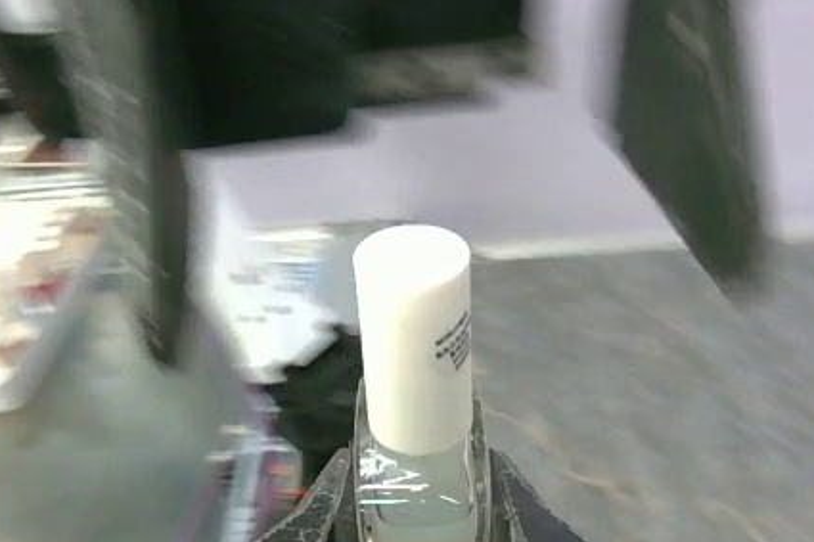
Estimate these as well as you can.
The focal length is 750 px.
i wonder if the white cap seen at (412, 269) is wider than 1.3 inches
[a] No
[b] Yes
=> a
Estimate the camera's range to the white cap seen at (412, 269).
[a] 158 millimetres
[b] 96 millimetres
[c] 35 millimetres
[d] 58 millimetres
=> b
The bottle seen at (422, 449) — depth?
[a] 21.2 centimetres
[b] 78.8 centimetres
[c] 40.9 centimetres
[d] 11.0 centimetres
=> d
